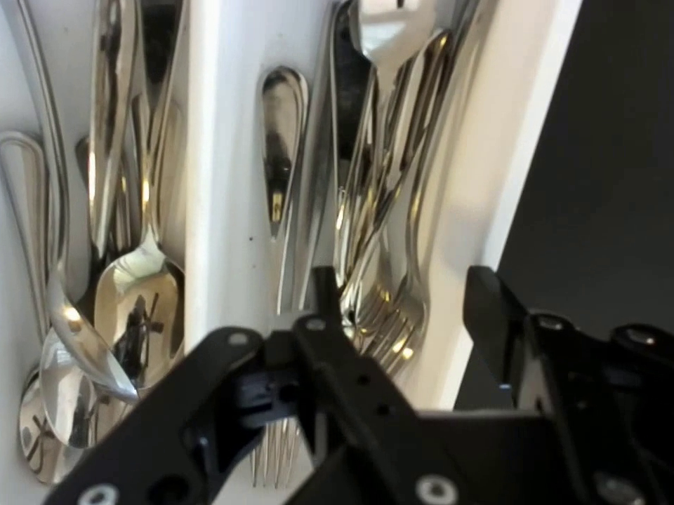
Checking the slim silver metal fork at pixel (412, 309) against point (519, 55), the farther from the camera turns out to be the slim silver metal fork at pixel (412, 309).
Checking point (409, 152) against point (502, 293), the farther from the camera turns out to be point (409, 152).
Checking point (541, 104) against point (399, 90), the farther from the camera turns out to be point (399, 90).
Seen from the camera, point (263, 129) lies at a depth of 19 centimetres.
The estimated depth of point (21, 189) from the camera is 19 centimetres.
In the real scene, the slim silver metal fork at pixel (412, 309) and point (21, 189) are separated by 16 centimetres, point to point.
